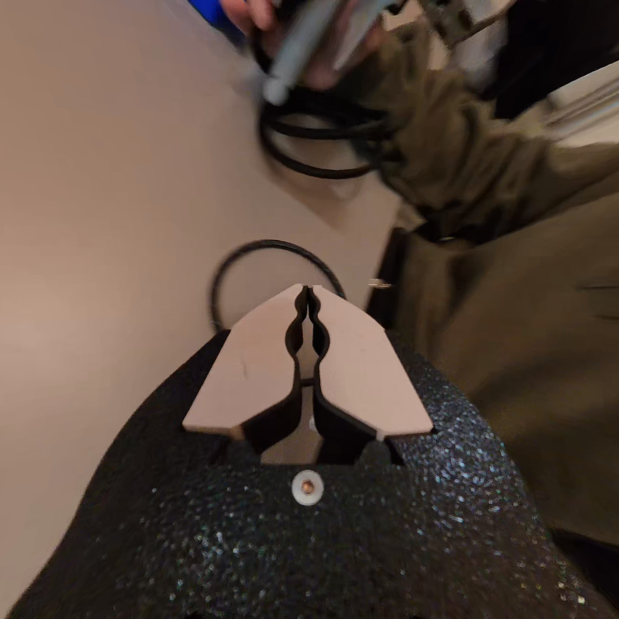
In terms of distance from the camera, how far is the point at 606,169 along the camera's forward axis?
26.8 cm

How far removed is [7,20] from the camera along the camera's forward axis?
161mm

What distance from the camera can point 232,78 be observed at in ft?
0.78

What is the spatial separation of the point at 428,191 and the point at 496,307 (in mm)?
173

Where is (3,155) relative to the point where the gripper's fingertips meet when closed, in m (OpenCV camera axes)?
(-0.184, -0.082, 0.014)

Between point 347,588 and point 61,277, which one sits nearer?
point 347,588

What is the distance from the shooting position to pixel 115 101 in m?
0.19

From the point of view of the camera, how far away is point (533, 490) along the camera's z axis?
0.23 meters

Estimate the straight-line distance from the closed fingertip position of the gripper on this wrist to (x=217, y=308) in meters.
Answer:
0.10

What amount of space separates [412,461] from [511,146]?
401 millimetres

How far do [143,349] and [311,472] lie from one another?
0.589ft

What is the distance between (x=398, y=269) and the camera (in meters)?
0.35

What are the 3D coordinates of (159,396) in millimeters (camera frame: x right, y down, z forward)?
(-41, 24, 71)

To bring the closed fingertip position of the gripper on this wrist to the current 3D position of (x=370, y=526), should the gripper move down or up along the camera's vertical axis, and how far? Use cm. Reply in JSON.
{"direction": "down", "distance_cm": 4.7}

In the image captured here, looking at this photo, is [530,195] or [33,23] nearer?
[33,23]

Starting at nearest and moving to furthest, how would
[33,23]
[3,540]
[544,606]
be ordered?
[544,606], [3,540], [33,23]

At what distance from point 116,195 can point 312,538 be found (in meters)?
0.23

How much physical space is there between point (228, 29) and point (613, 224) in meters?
0.39

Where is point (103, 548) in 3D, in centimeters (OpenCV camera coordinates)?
(-3.3, 3.8, 4.2)

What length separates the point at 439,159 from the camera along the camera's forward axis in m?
0.30

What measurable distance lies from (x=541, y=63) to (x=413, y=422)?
1.14 m

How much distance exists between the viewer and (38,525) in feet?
0.50

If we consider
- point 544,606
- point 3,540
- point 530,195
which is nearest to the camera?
point 544,606

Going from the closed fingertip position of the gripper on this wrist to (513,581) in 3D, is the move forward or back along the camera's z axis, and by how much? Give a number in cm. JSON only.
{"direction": "back", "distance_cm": 10.4}

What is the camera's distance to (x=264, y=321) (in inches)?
3.90

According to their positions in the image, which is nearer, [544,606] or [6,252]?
[544,606]

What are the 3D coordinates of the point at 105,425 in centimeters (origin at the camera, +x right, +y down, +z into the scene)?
(-13.5, 7.7, 17.2)
